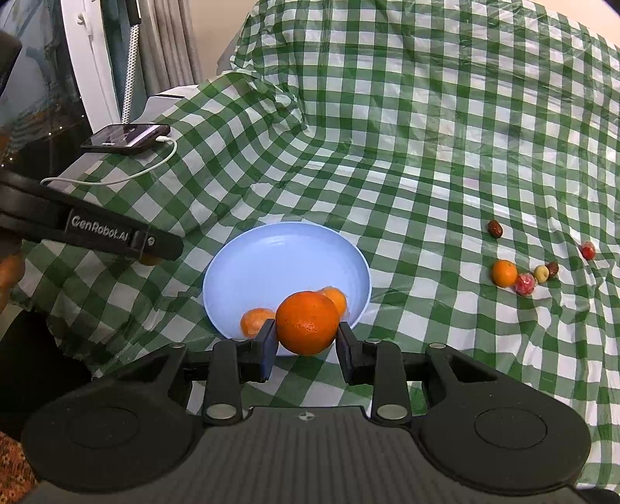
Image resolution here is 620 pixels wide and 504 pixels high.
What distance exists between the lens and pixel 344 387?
0.266 meters

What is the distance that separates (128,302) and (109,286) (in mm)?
31

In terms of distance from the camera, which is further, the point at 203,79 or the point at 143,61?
the point at 203,79

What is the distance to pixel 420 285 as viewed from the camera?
13.81 inches

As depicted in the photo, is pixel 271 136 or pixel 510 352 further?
pixel 271 136

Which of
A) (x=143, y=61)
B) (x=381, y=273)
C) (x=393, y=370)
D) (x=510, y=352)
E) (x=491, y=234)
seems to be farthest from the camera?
(x=143, y=61)

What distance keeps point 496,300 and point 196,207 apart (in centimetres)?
44.0

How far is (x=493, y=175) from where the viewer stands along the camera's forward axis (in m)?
0.484

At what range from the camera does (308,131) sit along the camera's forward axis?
62.1 cm

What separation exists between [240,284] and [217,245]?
0.091 m

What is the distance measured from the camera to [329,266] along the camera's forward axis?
1.232ft

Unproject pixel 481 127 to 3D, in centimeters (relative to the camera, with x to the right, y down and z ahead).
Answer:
(36.2, -27.5, 47.8)

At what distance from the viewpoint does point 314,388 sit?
0.269m

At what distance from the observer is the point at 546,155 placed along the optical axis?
42.7 cm

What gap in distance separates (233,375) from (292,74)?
0.676 metres

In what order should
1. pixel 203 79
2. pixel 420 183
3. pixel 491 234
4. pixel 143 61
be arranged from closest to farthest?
1. pixel 491 234
2. pixel 420 183
3. pixel 143 61
4. pixel 203 79

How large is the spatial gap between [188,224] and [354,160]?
0.358 metres

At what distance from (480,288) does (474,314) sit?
4.7 cm

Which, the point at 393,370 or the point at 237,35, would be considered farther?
the point at 237,35

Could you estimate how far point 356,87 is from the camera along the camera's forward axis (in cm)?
53.6

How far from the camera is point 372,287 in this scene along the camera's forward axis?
1.169ft

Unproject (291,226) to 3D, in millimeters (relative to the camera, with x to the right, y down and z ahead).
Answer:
(-22, -46, 409)

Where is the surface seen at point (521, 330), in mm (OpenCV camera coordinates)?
(258, 86, 271)
